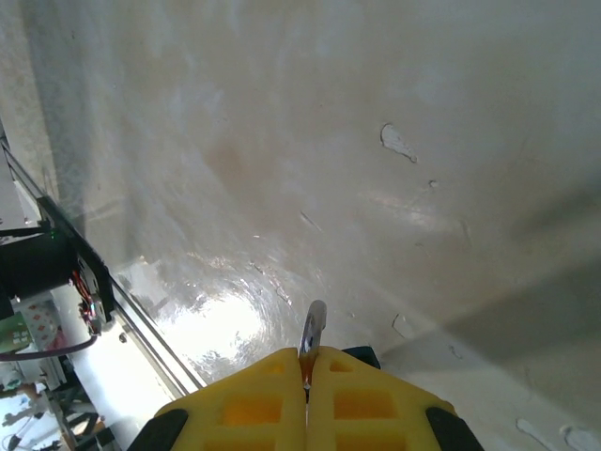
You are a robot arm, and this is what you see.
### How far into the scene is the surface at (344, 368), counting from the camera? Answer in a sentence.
In this image, the depth of the surface at (344, 368) is roughly 8.0 centimeters.

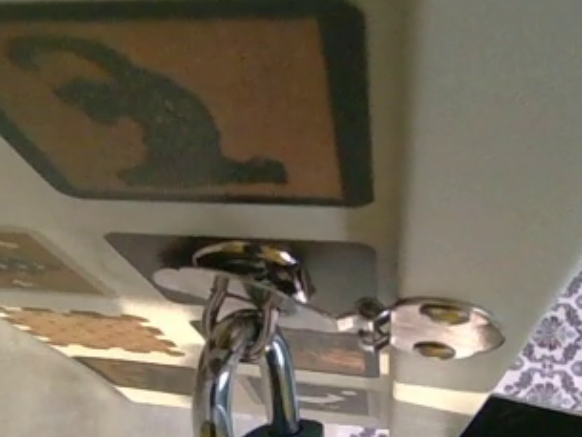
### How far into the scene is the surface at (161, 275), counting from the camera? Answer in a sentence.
In this image, the depth of the surface at (161, 275) is roughly 8.8 centimeters.

